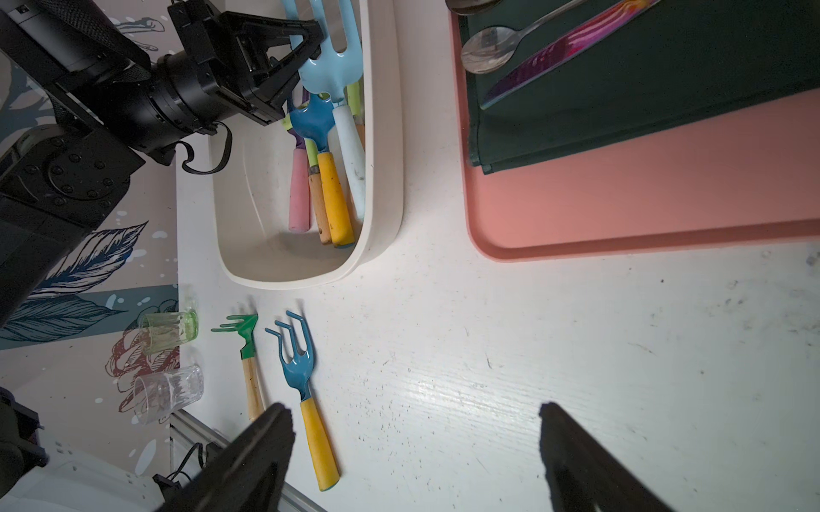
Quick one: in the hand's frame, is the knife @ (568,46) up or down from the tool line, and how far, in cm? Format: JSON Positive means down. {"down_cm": -12.1}
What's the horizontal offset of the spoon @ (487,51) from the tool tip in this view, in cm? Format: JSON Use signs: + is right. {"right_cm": 6.1}
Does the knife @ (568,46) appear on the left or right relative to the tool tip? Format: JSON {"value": "right"}
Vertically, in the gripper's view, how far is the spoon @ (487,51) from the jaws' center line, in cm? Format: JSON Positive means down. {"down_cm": -12.1}
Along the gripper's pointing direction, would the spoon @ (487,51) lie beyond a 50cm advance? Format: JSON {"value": false}
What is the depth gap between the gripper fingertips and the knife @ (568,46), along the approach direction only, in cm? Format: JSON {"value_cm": 19.7}
